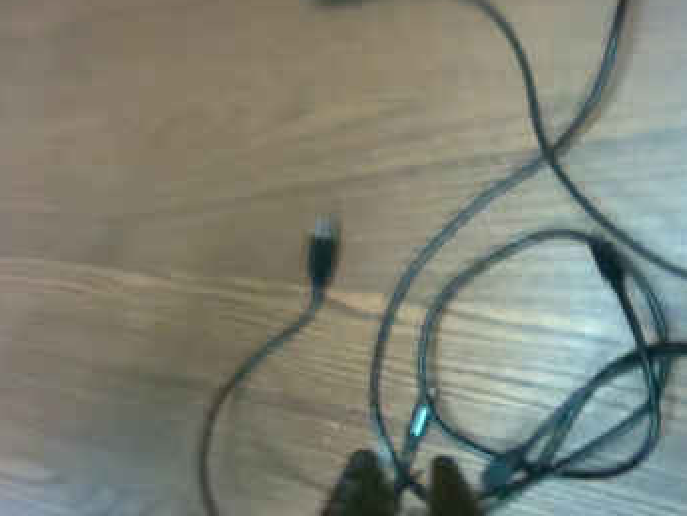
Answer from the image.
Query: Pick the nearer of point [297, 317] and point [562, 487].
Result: Of point [297, 317] and point [562, 487], the lower depth value goes to point [562, 487].
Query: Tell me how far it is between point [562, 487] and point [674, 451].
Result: Measured point to point, point [562, 487] and point [674, 451] are 6.1 cm apart.
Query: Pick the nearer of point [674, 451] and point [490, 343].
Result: Looking at point [674, 451] and point [490, 343], the camera sits closer to point [674, 451].
